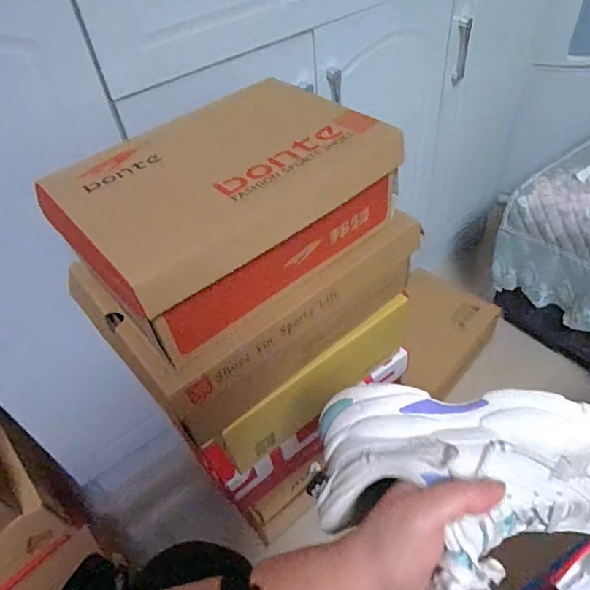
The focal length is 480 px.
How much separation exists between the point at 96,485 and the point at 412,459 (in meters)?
0.76

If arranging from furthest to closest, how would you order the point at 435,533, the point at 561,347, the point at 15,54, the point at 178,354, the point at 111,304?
the point at 561,347, the point at 15,54, the point at 111,304, the point at 178,354, the point at 435,533

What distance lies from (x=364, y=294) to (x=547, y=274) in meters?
0.56

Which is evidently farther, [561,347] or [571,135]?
[571,135]

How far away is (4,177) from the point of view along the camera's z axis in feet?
2.43

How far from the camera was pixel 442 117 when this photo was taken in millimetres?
947

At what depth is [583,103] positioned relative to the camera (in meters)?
1.19

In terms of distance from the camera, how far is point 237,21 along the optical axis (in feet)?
1.93

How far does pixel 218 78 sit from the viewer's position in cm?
61.9

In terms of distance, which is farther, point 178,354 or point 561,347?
point 561,347

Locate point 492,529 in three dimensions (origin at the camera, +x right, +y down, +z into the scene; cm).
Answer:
(13.3, 15.8, 32.5)

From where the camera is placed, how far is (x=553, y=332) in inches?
39.83

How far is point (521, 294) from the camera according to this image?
3.348 feet

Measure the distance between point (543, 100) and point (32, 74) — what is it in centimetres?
111.4

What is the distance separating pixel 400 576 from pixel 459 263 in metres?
1.16

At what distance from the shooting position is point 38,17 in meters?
0.63

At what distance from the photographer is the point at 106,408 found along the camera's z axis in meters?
0.88

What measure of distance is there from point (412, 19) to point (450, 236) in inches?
25.94

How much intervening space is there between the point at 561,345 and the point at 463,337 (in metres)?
0.21

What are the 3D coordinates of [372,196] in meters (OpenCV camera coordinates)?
(0.080, -0.102, 0.499)

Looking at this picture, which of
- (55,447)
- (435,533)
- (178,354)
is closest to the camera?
(435,533)

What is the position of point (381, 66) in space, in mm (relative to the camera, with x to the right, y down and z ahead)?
(140, -368, 777)

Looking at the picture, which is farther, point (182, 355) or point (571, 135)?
point (571, 135)
